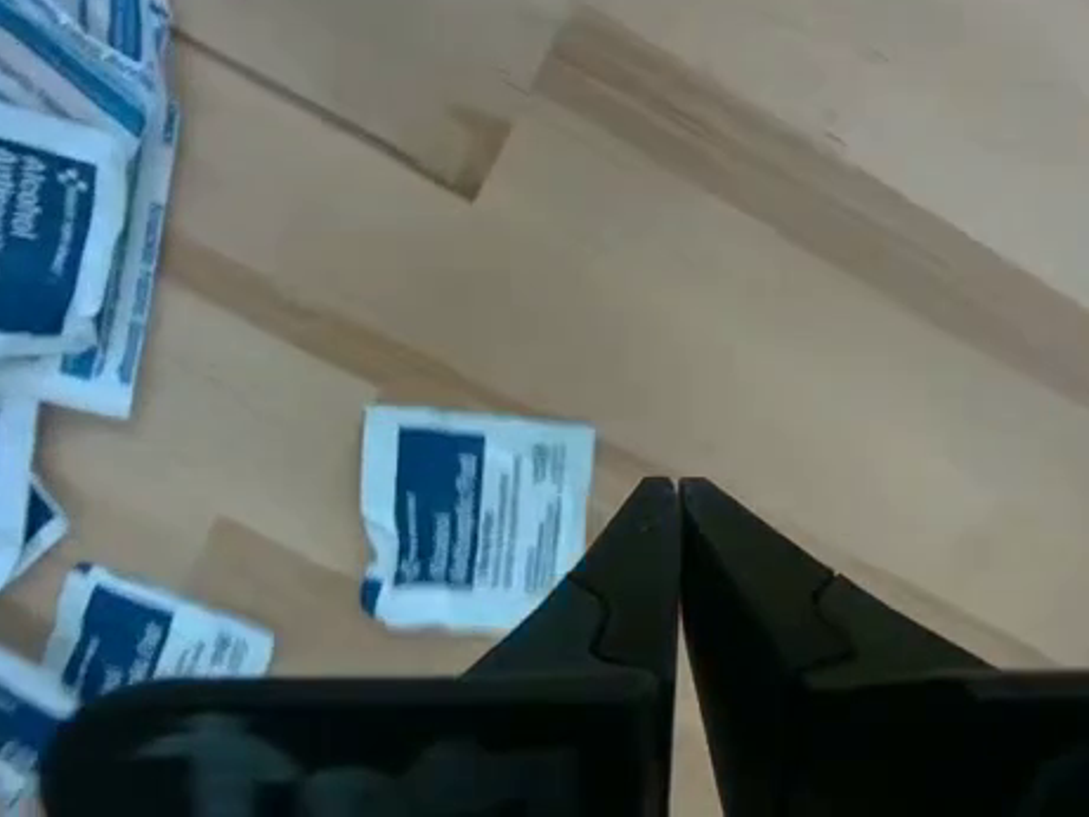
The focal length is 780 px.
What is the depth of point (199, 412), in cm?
16.4
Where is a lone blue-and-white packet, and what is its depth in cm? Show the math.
Position in the image: (473, 515)
Edges: (359, 514), (583, 526)
Apparent size = √((583 − 359)² + (526 − 514)²) = 224 px
True size ≈ 4.9 cm
Distance = focal length × true size ÷ apparent size = 780 × 4.9 ÷ 224 = 17.1 cm
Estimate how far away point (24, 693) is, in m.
0.169
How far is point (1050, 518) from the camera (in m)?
0.178
